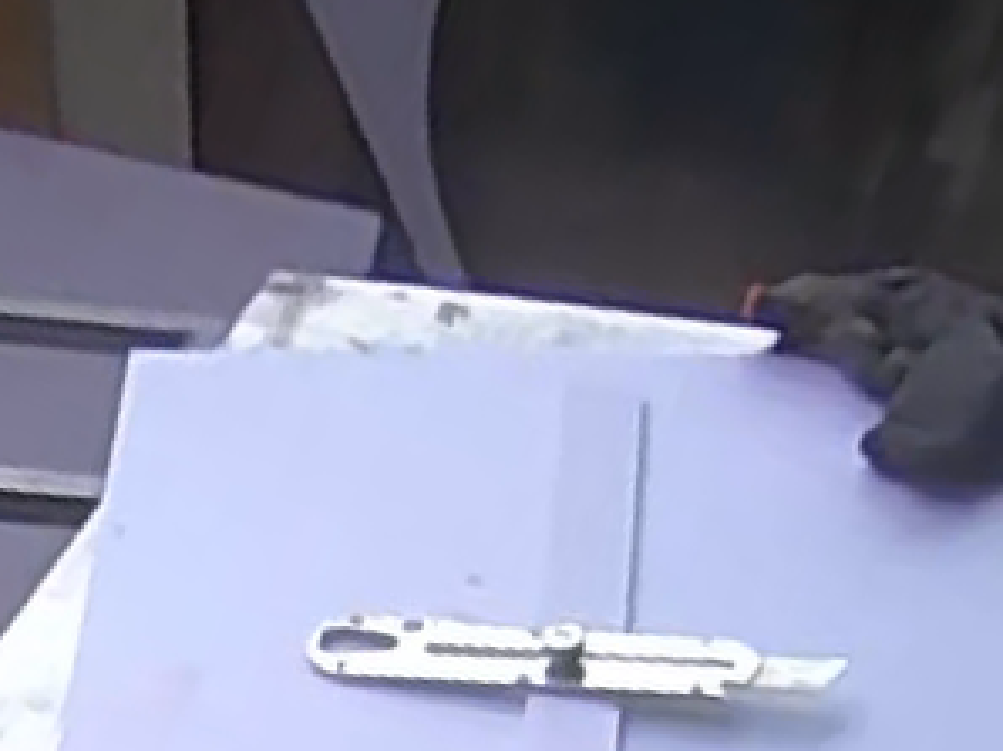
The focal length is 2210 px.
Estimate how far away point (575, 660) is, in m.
0.658
